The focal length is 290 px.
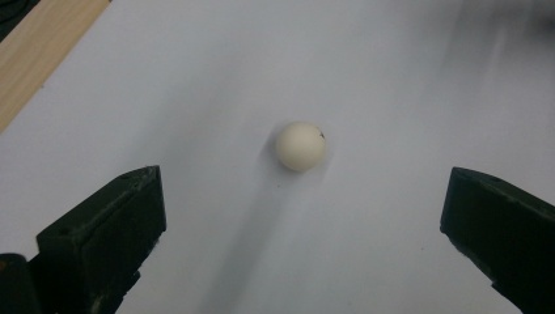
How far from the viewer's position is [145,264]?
0.23 m

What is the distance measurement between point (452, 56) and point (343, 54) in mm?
113

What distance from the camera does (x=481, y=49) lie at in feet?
0.97

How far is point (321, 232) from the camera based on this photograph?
23.6cm

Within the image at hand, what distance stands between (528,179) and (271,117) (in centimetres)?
23.7

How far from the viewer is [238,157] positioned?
25.5 cm

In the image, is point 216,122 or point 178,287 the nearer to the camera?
point 178,287

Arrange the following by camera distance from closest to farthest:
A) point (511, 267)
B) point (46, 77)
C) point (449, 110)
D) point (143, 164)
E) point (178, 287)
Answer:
point (511, 267) → point (178, 287) → point (143, 164) → point (449, 110) → point (46, 77)

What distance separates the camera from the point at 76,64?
0.927 feet

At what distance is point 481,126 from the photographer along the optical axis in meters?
0.27

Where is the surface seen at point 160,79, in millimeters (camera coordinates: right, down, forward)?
(-115, -77, 279)

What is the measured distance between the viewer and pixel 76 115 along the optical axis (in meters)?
0.27

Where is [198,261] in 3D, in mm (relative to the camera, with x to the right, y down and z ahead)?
(-64, 83, 228)

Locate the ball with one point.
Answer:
[300, 145]

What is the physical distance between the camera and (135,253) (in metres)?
0.07

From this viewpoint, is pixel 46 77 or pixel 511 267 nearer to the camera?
pixel 511 267

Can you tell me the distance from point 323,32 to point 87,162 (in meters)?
0.26

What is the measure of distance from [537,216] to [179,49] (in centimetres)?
30.4
